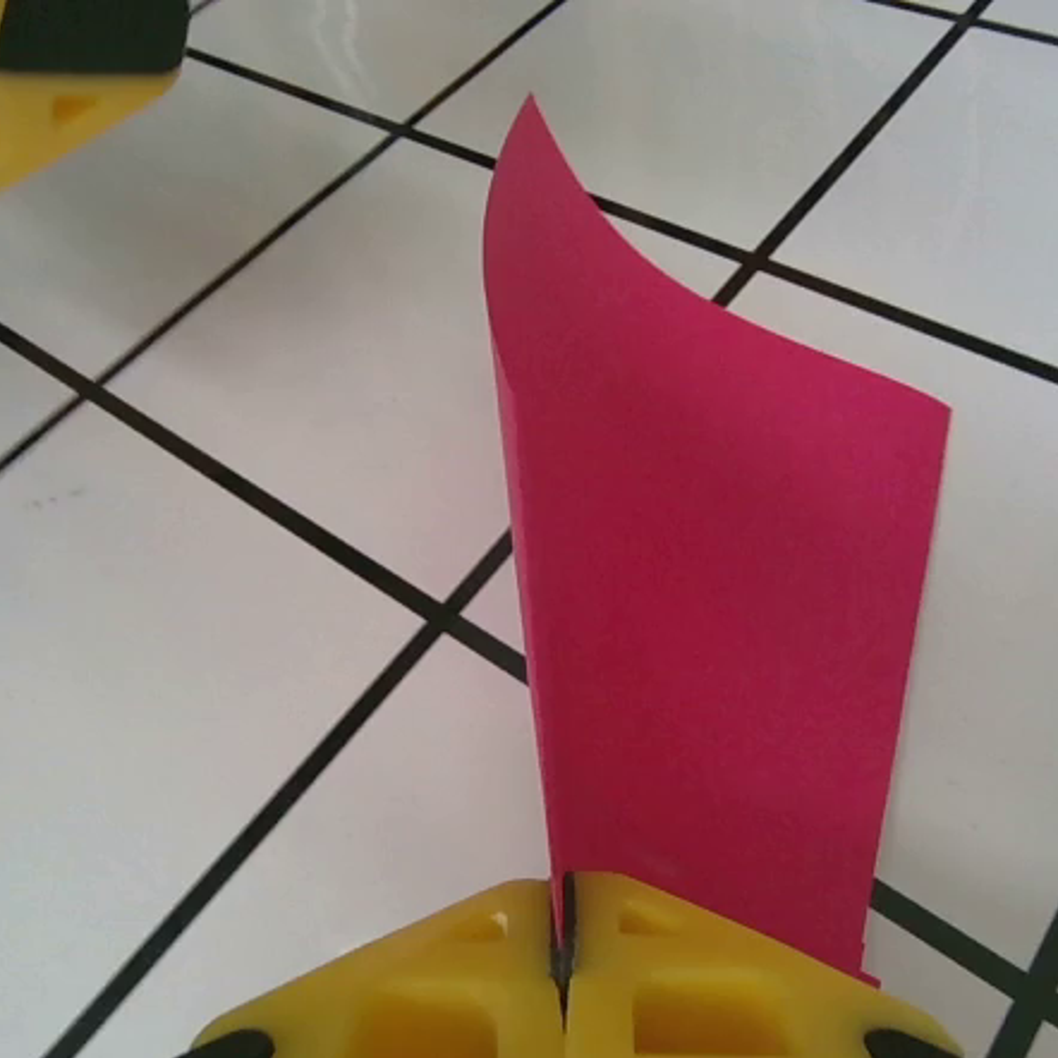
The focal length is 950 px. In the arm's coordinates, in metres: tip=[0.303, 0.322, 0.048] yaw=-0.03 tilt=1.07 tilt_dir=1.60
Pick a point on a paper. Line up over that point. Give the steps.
Paper: pixel (714, 623)
Spot straight below the gripper: (598, 1008)
Error right in the image: about 0.020 m
Error up in the image: about 0.054 m
Image right, in the arm's axes = (cos(yaw), sin(yaw)) = (cos(-0.03), sin(-0.03)) = (1.000, -0.030)
Image up, in the arm's axes = (-sin(yaw), cos(yaw)) = (0.030, 1.000)
Move = error right * image right + error up * image up = 0.020 * (1.000, -0.030) + 0.054 * (0.030, 1.000) = (0.022, 0.053) m
New position = tip + move = (0.303, 0.322) + (0.022, 0.053) = (0.325, 0.375) m
Distance to move = sqrt(0.022^2 + 0.053^2) = 0.057 m
Already lined up (within 0.02 m)? 0.057 >= 0.02, so no
